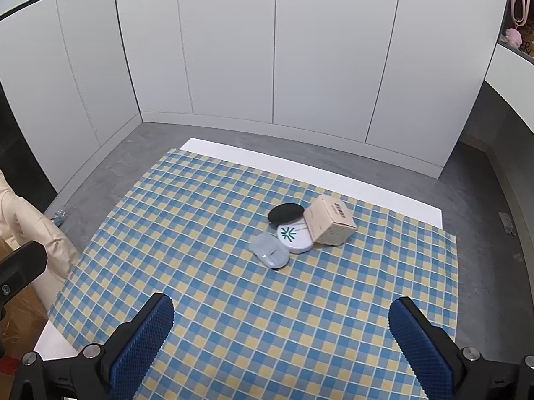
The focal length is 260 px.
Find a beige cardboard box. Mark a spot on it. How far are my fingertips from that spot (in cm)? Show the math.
Where the fingertips would meet: at (280, 294), depth ~ 12.9 cm
Beige cardboard box: at (330, 222), depth ~ 32.4 cm
Ahead = object depth - fingertip depth = 32.4 - 12.9 = 19.5 cm
Right of the fingertips ~ 6.5 cm
Down from the fingertips ~ -3.8 cm
Total distance = sqrt(ahead**2 + right**2 + down**2) = sqrt(19.5**2 + 6.5**2 + (-3.8)**2) = 20.9 cm
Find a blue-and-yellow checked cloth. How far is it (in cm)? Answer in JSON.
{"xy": [285, 370], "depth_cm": 26.5}
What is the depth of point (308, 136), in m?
1.24
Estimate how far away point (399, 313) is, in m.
0.09
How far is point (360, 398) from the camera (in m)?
0.24
